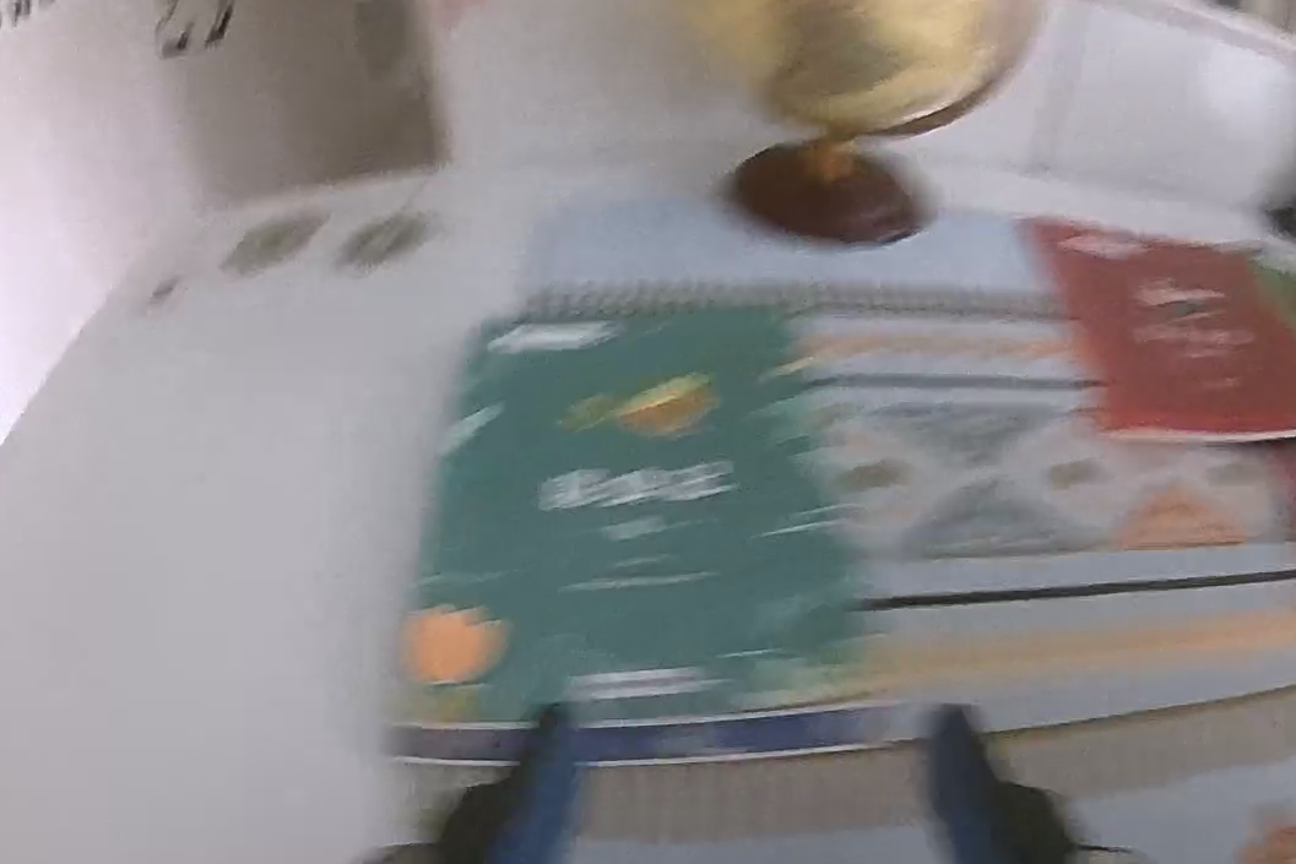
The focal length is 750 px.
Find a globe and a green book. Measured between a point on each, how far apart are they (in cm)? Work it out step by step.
Globe: pixel (842, 28), depth ≈ 31.2 cm
Green book: pixel (622, 531), depth ≈ 29.6 cm
Gap in the image plane ≈ 26.6 cm
Depth gap = 31.2 − 29.6 = 1.6 cm
Total distance = √(gap in the image plane² + depth gap²) = √(26.6² + 1.6²) = 26.6 cm
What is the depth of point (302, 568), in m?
0.284
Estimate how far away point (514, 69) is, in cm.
47.1
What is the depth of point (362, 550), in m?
0.290
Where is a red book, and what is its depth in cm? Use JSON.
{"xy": [1186, 347], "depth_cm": 38.7}
